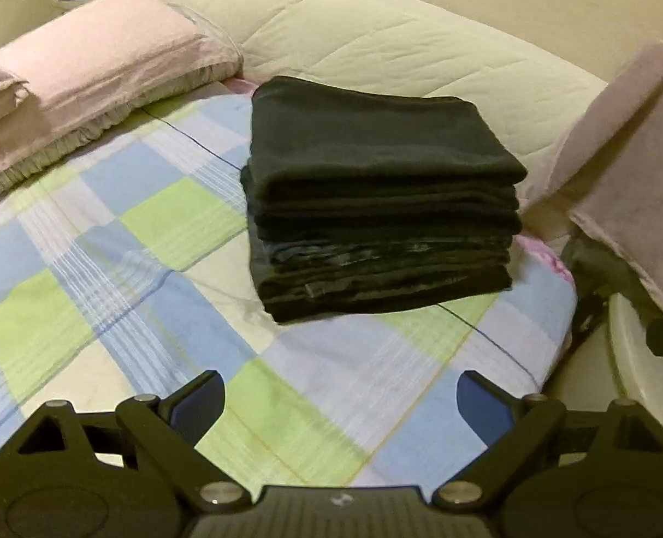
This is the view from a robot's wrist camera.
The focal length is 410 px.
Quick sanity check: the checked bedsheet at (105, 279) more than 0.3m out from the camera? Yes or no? yes
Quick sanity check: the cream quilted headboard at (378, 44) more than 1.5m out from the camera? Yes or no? no
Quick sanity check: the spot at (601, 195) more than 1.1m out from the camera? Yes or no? no
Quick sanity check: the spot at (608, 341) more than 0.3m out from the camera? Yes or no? yes
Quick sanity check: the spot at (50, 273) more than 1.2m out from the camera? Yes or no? no
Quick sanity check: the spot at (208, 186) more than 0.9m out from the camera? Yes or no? no
